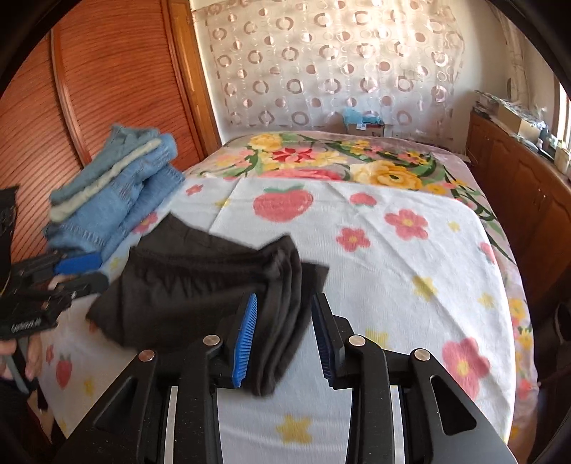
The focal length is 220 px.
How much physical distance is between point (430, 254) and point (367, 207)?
10.0 centimetres

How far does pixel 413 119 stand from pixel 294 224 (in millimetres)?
1839

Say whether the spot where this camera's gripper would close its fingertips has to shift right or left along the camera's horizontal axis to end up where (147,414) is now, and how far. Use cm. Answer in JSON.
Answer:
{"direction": "left", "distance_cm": 4.0}

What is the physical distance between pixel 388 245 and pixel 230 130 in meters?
2.319

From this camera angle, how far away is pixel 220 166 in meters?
1.016

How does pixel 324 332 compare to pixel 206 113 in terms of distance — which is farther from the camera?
pixel 206 113

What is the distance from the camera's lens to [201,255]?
0.725 ft

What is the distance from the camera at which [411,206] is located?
25.8 cm

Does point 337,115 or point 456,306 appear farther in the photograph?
point 337,115

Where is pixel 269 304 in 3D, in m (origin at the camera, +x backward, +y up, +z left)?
(-0.160, -0.042, 0.009)

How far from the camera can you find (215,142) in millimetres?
2127

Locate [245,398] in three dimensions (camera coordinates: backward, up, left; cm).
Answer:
(-13.3, -10.8, 2.6)

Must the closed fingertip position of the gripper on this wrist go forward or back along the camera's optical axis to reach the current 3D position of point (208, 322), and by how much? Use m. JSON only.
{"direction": "forward", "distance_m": 0.033}

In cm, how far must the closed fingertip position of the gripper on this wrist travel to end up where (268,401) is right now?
7.2

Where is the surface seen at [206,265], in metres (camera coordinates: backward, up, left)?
(-0.198, -0.018, 0.069)

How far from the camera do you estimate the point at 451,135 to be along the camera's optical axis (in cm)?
130.1

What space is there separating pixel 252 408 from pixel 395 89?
6.608 ft

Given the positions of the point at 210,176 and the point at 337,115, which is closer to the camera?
the point at 210,176

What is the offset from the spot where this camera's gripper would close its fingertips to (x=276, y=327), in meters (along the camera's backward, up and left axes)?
(-0.022, -0.021, 0.005)

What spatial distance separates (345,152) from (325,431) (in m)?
1.106

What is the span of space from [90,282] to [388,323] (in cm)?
25.0

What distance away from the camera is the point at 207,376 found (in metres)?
0.060

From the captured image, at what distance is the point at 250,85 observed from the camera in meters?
1.674

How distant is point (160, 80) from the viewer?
795 mm

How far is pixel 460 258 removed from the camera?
0.188 metres

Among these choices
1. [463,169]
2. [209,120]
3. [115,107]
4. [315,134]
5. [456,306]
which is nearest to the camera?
[456,306]

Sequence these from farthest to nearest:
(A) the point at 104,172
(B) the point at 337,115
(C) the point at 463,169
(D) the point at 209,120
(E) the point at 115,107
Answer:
(D) the point at 209,120 > (B) the point at 337,115 > (C) the point at 463,169 > (E) the point at 115,107 > (A) the point at 104,172
